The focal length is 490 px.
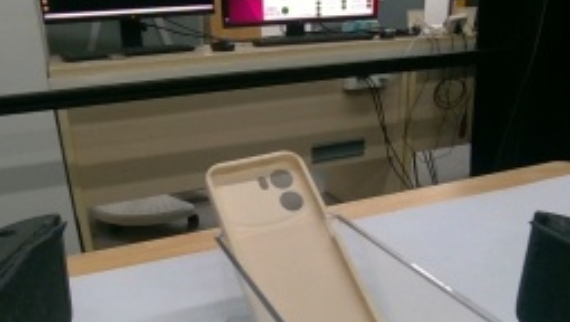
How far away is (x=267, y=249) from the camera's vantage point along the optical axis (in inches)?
13.67

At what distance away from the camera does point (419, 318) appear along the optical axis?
0.327 metres

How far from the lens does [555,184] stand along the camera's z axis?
2.112 feet

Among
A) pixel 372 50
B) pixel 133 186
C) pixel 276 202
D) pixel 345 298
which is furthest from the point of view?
pixel 372 50

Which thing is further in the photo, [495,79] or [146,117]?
[495,79]

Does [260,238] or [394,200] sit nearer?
[260,238]

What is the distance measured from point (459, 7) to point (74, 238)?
1.745m

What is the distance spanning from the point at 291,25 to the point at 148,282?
1.695 metres

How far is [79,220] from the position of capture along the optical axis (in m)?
1.434

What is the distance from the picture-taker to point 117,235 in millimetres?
1996

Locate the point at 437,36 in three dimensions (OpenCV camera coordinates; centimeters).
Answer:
(54.8, -44.8, 186.9)

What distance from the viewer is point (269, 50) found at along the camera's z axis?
62.44 inches

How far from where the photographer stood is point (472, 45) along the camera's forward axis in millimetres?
1907

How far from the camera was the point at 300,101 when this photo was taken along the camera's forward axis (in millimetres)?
1666

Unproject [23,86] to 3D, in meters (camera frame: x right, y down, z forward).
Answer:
(-0.711, -0.204, 1.274)

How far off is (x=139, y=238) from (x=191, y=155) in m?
0.618

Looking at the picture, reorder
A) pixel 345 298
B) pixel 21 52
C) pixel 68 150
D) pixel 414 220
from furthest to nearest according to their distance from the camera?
pixel 68 150 → pixel 21 52 → pixel 414 220 → pixel 345 298

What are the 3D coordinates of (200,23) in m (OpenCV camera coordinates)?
(-0.346, -0.550, 1.979)

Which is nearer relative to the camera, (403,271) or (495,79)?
(403,271)

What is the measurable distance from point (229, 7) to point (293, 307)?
5.615 feet

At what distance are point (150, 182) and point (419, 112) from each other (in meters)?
1.031

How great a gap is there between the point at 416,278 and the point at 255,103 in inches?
49.21

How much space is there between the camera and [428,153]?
196.7 cm
